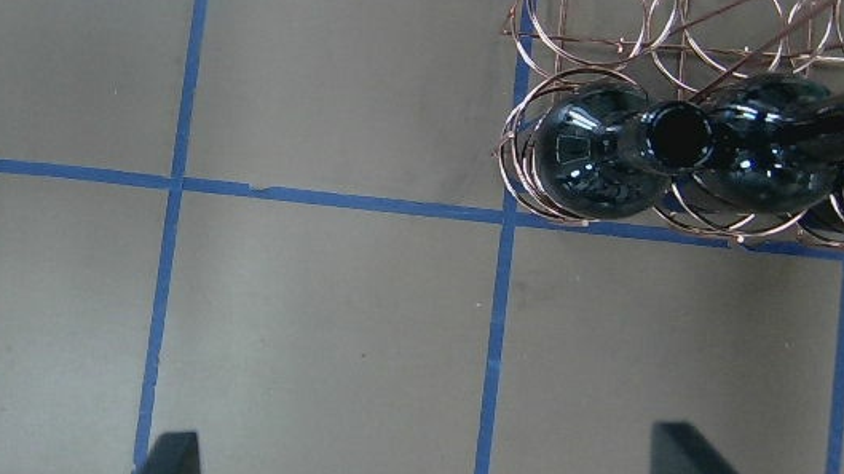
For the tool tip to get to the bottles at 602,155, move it 98mm right, 44mm up and 192mm forward.
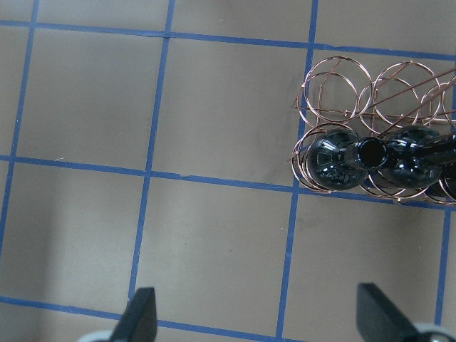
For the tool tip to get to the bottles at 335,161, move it 100mm right, 46mm up and 198mm forward.
